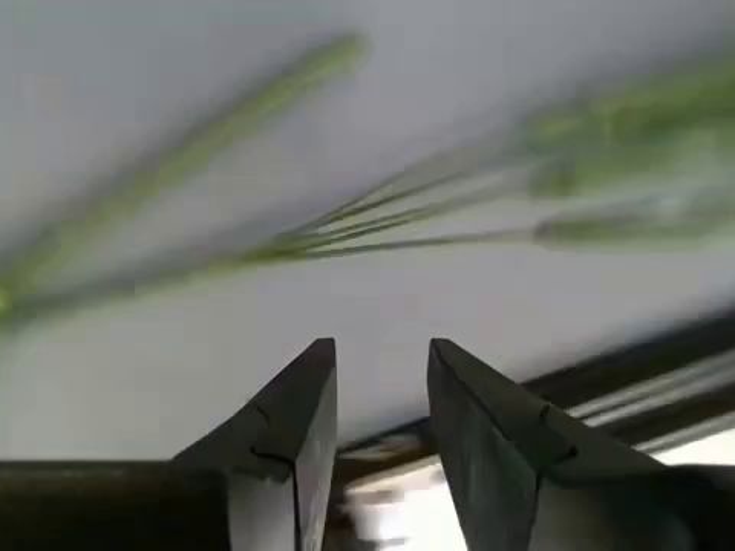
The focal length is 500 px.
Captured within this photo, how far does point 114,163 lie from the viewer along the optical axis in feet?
0.380

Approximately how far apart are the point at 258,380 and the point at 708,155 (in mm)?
163

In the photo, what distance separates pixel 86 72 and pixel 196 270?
58 mm

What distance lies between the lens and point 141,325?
0.149m

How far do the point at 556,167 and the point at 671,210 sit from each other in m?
0.051

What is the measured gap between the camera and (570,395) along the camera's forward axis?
0.672 feet

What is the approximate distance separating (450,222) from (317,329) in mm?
56

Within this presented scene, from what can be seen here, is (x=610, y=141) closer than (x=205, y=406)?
Yes

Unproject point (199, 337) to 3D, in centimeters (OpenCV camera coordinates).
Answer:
(-5.4, 2.0, 15.7)

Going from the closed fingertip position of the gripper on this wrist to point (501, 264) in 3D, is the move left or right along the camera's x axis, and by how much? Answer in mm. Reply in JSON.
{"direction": "right", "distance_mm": 40}

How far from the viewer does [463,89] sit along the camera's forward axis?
0.409 ft

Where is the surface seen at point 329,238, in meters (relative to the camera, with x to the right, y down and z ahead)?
(-0.011, -0.011, 0.144)

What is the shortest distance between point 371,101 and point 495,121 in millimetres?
35

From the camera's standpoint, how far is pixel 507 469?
0.068 metres

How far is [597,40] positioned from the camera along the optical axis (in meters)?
0.125

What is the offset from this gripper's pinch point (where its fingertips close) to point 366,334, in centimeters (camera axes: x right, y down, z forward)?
(-0.4, 0.2, 6.4)

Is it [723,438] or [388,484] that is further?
[723,438]

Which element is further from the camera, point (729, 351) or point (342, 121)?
point (729, 351)

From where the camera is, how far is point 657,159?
15.3cm

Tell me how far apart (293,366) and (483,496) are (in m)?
0.037

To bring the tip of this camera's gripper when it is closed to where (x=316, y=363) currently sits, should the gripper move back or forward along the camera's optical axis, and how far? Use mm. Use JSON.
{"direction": "back", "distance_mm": 20}

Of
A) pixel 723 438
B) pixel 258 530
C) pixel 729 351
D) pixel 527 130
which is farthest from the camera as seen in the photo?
pixel 723 438

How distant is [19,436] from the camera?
6.64 inches

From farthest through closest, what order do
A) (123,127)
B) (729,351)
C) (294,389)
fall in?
(729,351) > (123,127) > (294,389)

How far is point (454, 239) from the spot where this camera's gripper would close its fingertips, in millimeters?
59

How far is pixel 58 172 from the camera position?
0.114 metres

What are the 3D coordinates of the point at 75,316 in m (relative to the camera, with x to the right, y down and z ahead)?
(-0.087, 0.012, 0.142)
